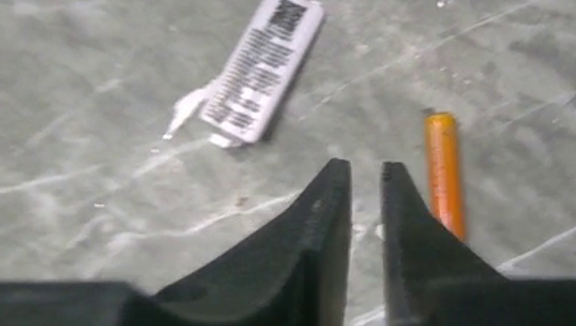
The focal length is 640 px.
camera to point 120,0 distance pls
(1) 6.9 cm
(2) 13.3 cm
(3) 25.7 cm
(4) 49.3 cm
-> (3) 25.7 cm
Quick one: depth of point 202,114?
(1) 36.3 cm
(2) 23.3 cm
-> (2) 23.3 cm
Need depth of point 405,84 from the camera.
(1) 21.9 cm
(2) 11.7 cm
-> (1) 21.9 cm
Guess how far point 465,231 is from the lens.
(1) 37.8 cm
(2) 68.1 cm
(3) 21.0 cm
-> (3) 21.0 cm
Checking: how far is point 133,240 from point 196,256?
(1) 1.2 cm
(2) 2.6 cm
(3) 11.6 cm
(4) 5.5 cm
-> (2) 2.6 cm
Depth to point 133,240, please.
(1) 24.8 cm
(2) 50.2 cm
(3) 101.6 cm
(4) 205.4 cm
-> (1) 24.8 cm
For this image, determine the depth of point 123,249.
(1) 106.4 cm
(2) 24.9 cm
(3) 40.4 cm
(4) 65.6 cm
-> (2) 24.9 cm
